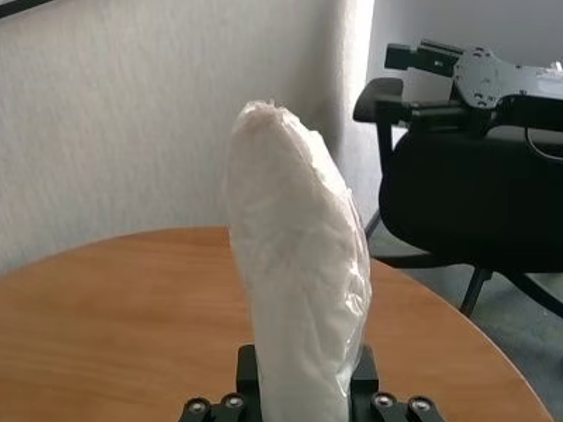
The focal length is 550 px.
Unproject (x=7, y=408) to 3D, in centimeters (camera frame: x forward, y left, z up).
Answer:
(43.1, 21.7, -15.7)

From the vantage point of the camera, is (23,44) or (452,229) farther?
(452,229)

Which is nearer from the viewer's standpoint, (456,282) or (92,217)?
(92,217)

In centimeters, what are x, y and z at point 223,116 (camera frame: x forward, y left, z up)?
(92.3, 9.8, 15.9)

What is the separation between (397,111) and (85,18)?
1.389ft

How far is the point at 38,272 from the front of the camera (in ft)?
1.87

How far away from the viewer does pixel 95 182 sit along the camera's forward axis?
0.69 metres

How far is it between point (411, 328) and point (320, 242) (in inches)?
13.76

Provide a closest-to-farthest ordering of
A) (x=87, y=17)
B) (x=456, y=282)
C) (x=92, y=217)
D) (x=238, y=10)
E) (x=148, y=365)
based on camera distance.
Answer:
1. (x=148, y=365)
2. (x=87, y=17)
3. (x=92, y=217)
4. (x=238, y=10)
5. (x=456, y=282)

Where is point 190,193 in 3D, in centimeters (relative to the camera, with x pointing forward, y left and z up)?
(88.6, 14.6, 2.8)

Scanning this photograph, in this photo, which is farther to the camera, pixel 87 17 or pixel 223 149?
pixel 223 149

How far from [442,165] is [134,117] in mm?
743

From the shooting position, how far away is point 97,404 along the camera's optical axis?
1.406ft

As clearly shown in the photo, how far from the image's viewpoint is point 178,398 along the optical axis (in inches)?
16.81

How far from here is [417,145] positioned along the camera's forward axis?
1.29m

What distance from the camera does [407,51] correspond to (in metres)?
0.43

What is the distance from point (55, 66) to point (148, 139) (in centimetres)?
18.7

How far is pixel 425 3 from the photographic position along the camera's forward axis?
126.8 cm

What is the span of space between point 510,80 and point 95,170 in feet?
1.65

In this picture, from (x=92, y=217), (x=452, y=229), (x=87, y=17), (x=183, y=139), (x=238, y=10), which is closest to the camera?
(x=87, y=17)

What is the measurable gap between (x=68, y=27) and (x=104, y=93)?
93 millimetres

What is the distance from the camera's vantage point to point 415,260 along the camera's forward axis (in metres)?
1.47

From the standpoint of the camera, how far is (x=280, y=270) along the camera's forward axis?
0.478 ft
